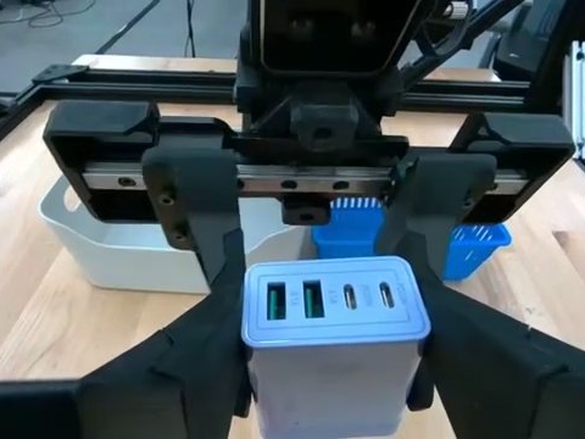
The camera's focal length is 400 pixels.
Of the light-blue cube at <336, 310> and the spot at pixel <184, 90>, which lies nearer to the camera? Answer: light-blue cube at <336, 310>
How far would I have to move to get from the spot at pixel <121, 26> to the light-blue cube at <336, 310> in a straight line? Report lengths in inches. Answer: 155.5
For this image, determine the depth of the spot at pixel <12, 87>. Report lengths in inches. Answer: 96.9
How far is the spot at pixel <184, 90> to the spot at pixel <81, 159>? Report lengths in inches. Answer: 18.3
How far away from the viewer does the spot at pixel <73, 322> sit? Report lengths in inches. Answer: 11.8
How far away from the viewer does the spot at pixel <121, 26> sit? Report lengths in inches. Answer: 132.2
